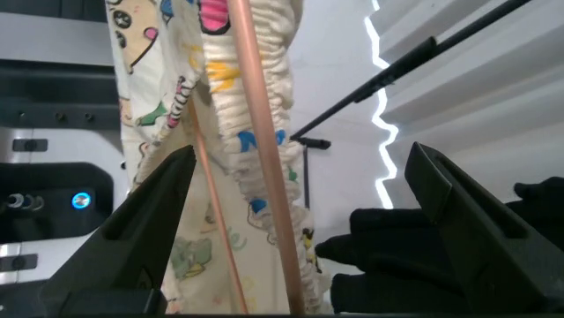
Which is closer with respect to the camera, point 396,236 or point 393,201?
point 396,236

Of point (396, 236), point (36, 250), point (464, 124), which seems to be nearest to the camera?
point (36, 250)

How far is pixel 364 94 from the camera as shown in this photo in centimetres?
82.7

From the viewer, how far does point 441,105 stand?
113.1 centimetres

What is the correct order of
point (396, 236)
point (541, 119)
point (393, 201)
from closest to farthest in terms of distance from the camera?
point (396, 236)
point (541, 119)
point (393, 201)

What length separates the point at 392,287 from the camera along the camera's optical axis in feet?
1.44

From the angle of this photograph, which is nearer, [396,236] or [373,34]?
[396,236]

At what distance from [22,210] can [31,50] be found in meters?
0.16

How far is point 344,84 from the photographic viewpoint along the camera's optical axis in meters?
1.40

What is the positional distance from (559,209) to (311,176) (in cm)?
86.7

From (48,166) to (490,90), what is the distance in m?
1.20

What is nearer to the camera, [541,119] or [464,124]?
[541,119]

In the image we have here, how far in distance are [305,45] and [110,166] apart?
4.178 ft

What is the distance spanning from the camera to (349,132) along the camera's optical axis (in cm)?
136.3

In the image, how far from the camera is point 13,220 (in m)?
0.25

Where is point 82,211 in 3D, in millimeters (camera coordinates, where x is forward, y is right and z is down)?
(271, -191, 51)

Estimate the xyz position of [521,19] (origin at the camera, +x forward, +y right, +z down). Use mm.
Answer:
(871, 756, -434)

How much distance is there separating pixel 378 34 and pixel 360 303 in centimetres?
139.8

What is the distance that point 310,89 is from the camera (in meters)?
1.34

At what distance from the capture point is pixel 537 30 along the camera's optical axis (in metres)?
0.83

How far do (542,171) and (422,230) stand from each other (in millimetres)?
524

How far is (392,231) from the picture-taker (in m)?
0.65

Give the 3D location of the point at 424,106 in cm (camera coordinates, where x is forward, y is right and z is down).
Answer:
(121.0, 62.2, -22.5)
